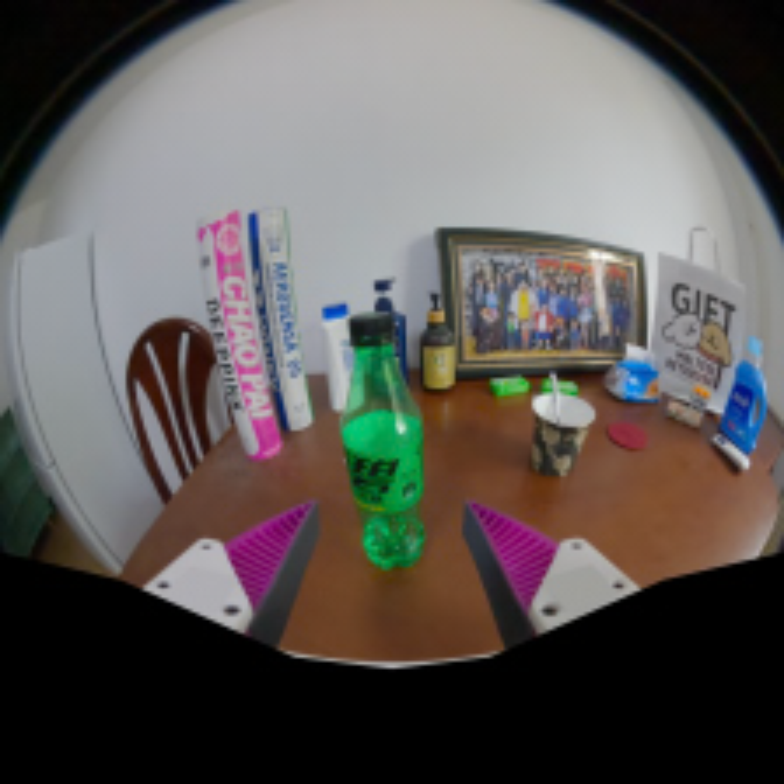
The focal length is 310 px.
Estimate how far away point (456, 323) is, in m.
0.67
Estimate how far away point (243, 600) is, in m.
0.07
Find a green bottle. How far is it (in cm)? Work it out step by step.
Pixel: (379, 421)
Edges: (344, 447), (423, 433)
Apparent size = sqrt((423 - 344)^2 + (447 - 433)^2) = 80 px
Physical size ≈ 6.0 cm
Distance from the camera = focal length * physical size / apparent size = 310 * 6.0 / 80 = 23.2 cm
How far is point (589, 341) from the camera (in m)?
0.67
